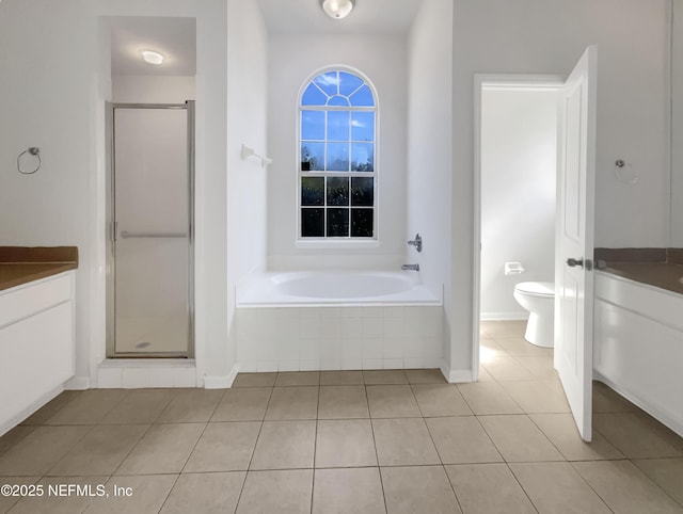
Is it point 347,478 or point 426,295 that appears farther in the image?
point 426,295

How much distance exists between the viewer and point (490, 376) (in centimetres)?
259

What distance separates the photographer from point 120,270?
8.59ft

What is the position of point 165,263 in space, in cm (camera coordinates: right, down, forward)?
(-124, 5, 274)

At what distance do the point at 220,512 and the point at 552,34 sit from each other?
10.0 ft

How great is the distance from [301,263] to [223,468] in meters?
2.43

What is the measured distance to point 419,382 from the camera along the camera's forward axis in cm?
251

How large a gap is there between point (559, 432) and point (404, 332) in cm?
107

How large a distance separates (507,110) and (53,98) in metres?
3.70

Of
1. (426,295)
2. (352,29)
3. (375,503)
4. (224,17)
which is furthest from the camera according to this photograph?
(352,29)

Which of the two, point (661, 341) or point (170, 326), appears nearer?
point (661, 341)

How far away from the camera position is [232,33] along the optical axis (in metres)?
2.46

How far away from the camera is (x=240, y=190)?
2.77m

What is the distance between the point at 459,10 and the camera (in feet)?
7.80

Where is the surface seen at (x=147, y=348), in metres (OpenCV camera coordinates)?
(-1.28, 0.60, 2.57)

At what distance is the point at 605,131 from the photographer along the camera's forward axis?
2.46m

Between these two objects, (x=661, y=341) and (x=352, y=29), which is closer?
(x=661, y=341)

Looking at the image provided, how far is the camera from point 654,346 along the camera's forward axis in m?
1.94

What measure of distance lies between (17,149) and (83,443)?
5.73 feet

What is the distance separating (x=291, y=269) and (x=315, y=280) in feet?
1.36

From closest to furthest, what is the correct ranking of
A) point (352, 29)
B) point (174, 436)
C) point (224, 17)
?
point (174, 436)
point (224, 17)
point (352, 29)

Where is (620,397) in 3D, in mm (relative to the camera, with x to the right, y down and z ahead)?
(1670, 840, 2320)

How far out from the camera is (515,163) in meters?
3.86
